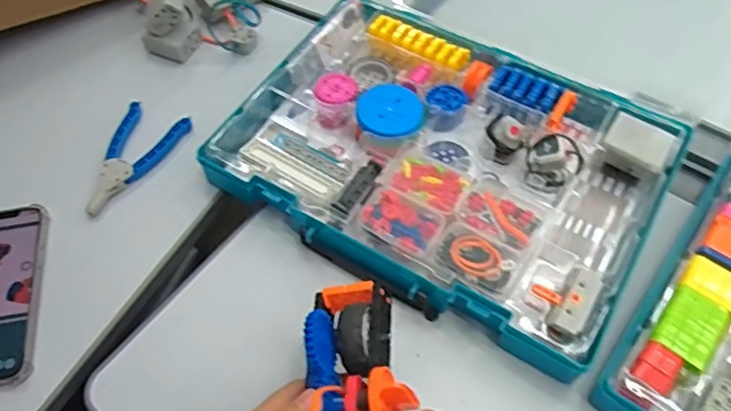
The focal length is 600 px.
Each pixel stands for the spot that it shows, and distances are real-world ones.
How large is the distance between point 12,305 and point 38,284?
0.03 m

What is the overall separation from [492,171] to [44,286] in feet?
1.33

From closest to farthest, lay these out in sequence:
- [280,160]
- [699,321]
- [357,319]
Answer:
[357,319], [699,321], [280,160]

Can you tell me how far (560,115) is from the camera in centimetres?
56.3

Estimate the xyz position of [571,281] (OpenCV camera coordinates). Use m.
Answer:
(0.153, 0.057, 0.471)

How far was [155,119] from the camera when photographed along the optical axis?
61.0 centimetres

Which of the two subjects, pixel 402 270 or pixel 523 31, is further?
pixel 523 31

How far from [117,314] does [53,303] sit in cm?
5.5

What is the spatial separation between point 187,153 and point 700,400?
1.523 ft

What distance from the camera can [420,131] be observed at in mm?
560

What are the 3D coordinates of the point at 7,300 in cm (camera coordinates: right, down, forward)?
(-29.9, 8.0, 47.8)

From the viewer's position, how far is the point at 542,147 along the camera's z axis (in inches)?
21.32

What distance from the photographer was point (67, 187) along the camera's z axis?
767mm

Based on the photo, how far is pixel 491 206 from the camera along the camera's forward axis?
1.704 feet

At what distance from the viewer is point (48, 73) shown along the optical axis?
26.70 inches

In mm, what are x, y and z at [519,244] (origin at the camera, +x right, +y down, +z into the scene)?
(121, 31, 497)

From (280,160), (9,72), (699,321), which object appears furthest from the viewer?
(9,72)

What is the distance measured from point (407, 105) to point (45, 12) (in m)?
0.42

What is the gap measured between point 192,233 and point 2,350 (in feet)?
0.58

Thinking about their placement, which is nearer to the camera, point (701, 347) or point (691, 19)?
point (701, 347)

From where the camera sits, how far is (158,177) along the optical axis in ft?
1.84

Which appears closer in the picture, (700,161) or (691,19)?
(700,161)

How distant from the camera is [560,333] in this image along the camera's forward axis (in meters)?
0.45
